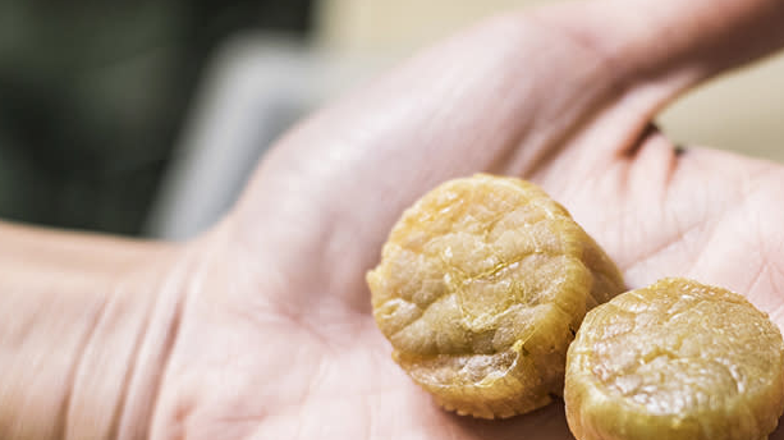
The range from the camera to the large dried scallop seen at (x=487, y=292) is 20.4cm.
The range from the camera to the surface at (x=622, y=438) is 18.8cm.
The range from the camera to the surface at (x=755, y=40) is 23.7cm.
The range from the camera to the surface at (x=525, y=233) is 20.5cm.
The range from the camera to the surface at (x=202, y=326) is 22.6cm.
